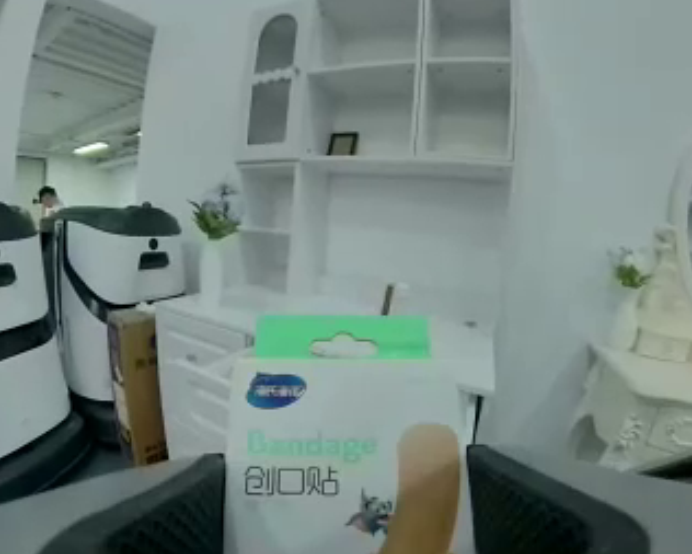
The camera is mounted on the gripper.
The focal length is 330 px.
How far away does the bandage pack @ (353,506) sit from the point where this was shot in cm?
The depth at the bandage pack @ (353,506) is 8.7 cm.
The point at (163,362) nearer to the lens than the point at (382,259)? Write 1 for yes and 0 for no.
1
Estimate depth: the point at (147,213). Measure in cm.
Seen from the camera, the point at (147,213) lies at a depth of 132.9 cm.
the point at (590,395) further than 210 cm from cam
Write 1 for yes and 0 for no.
0
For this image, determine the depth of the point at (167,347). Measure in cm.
Relative to the camera, the point at (167,347) sits at a depth of 97.3 cm.
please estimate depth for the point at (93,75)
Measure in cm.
The range from the camera to the point at (93,75) is 232.8 cm.
